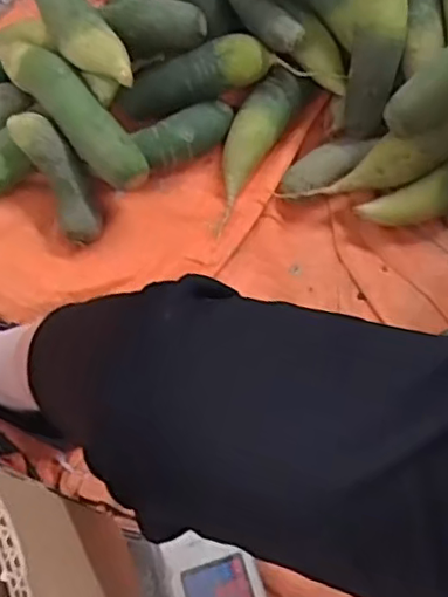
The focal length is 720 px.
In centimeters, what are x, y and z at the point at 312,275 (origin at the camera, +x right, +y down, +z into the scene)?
(9.7, -2.6, 77.8)

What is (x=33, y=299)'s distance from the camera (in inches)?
29.11

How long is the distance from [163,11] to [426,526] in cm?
63.2

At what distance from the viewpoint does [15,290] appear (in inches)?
29.04

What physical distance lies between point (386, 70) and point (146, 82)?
0.858 ft

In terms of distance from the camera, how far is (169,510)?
0.346 metres

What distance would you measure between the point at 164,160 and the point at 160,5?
17.1cm

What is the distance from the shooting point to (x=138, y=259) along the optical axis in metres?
0.767

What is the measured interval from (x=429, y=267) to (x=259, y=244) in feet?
0.621

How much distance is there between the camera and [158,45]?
2.662ft

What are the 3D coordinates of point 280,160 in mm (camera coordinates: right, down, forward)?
(65, -159, 822)

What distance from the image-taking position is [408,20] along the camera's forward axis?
76.0 cm

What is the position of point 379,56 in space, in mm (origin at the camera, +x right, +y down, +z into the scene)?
(162, -252, 735)

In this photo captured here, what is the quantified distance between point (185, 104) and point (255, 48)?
101 millimetres

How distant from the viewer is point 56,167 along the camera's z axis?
752 millimetres

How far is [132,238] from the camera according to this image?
30.52 inches

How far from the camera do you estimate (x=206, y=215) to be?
79.0 cm

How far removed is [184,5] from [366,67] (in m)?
0.208
